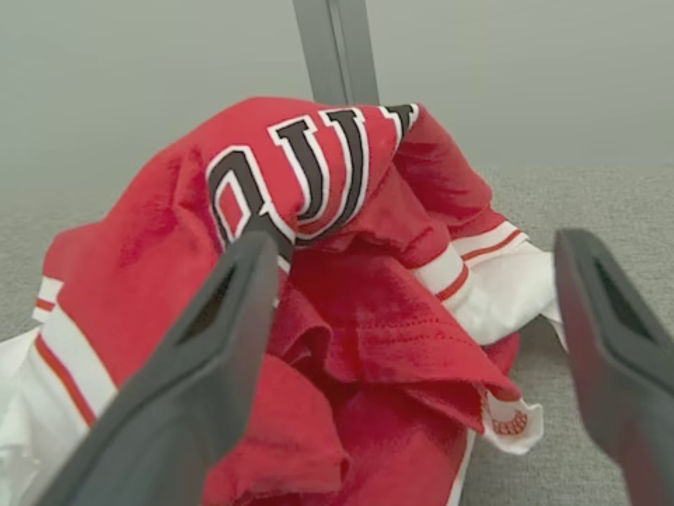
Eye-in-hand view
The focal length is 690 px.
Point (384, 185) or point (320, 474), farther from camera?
point (384, 185)
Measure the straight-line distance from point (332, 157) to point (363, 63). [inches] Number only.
23
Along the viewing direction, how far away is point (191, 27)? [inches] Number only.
30
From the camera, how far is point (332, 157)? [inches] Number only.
8
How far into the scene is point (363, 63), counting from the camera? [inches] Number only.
30
